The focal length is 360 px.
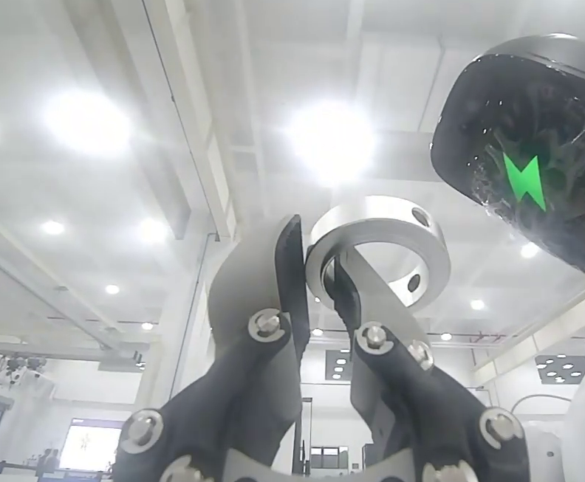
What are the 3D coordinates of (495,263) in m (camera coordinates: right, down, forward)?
(2.675, 0.298, 4.390)

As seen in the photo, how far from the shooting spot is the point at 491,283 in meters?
4.717

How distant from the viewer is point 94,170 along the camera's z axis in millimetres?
3394

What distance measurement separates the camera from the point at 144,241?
13.528ft

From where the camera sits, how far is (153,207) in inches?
146.48

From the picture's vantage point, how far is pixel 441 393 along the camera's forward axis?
2.93 inches

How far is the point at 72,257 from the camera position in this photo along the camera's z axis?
4.472 metres

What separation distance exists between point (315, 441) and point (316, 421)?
0.323 m

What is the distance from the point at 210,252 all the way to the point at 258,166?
1.130m

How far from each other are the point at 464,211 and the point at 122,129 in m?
3.439

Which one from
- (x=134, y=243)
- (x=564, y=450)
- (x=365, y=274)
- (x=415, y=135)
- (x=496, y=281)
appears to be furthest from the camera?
(x=496, y=281)

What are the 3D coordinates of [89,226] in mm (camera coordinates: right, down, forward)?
(-2210, -152, 4013)

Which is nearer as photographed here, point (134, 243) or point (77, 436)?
point (134, 243)

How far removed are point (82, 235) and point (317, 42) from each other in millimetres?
3285

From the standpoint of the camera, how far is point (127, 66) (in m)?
2.643

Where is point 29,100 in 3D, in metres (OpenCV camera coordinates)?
(-2.068, -1.109, 2.888)

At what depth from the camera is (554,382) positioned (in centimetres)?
509.2

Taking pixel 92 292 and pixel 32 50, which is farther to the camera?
pixel 92 292

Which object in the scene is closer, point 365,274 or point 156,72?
point 365,274

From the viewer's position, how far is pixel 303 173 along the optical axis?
3435mm

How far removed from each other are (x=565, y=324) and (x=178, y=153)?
5.509m

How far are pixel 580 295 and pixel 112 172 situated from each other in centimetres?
577.4

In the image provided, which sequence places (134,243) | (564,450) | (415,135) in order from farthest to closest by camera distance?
(134,243)
(415,135)
(564,450)
